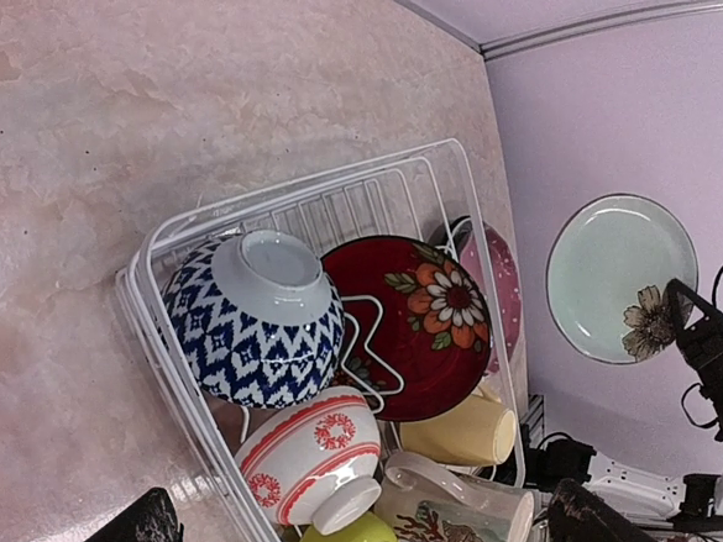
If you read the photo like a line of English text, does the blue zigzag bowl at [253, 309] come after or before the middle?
Before

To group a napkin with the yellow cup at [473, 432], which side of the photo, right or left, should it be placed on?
Right

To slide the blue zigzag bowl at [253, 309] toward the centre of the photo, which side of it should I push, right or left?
Left

